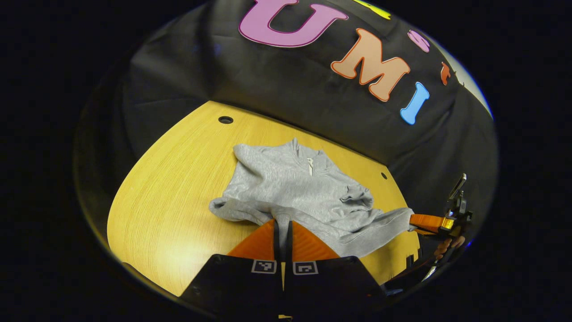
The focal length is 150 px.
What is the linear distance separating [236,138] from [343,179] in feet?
1.18

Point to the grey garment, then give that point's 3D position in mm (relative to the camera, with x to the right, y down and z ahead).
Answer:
(299, 188), at (29, 59, 297)

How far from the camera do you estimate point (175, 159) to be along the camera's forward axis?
10.28 inches

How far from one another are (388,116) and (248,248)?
0.70 m

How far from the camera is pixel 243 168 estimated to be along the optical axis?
29.9 cm

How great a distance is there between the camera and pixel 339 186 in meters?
0.39

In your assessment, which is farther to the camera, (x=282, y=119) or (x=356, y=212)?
(x=282, y=119)

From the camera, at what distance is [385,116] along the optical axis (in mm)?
484

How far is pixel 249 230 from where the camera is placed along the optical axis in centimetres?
22.7

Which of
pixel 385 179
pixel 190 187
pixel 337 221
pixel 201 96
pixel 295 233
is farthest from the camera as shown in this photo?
pixel 385 179

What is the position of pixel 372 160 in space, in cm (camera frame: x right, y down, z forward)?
(49.7, -1.6, 71.0)

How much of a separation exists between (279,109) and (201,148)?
0.32 metres

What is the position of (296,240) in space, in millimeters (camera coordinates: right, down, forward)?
(9, 72, 102)

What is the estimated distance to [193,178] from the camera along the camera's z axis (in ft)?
0.83

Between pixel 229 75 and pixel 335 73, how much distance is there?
34.9cm

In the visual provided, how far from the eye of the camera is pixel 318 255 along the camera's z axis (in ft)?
0.26

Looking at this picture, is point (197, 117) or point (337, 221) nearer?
point (337, 221)

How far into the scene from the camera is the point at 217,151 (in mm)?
335

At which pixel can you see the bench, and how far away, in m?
(165, 188), 0.206 m
